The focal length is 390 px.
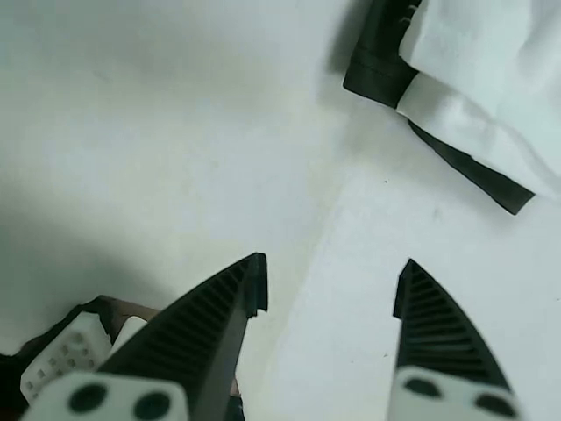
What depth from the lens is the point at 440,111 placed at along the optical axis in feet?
0.522

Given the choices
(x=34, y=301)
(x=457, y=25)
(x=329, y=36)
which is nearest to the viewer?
(x=457, y=25)

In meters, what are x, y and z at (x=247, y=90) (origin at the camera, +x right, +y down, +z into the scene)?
(-0.019, -0.057, 0.187)

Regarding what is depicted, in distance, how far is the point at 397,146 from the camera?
0.656 feet

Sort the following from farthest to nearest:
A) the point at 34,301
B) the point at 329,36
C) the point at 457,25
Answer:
1. the point at 34,301
2. the point at 329,36
3. the point at 457,25

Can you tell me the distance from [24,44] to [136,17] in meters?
0.052

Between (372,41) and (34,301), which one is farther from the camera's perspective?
(34,301)

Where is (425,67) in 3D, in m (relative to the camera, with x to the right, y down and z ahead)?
(0.053, -0.056, 0.154)

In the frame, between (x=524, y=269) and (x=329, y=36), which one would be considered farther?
(x=524, y=269)

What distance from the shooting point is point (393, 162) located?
202mm

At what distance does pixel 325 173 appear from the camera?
0.664ft

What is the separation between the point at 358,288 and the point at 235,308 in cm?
13.1

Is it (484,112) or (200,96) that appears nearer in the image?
(484,112)

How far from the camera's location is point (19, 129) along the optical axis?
187mm

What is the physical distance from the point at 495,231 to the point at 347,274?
84 mm

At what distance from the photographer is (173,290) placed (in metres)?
0.218

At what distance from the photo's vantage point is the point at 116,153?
7.61 inches

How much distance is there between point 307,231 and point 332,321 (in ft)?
0.191

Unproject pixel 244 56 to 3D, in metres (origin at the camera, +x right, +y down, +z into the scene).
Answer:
(-0.020, -0.071, 0.183)

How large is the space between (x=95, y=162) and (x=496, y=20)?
0.185 metres

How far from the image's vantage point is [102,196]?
199 mm

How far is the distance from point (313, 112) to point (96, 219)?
0.401 feet

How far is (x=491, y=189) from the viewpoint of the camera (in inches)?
8.02
